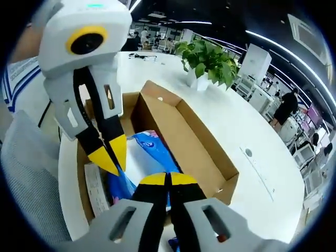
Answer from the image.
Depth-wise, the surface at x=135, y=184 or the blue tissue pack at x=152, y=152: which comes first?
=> The surface at x=135, y=184, I think.
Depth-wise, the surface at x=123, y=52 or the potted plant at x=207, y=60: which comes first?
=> The potted plant at x=207, y=60, I think.
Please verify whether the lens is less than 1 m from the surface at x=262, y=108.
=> no
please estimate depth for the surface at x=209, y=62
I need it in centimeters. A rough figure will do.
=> The camera is 45 cm from the surface at x=209, y=62.
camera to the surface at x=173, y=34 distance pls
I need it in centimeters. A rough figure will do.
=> That's 462 cm.
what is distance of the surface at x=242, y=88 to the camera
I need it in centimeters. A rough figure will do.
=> Approximately 243 cm.
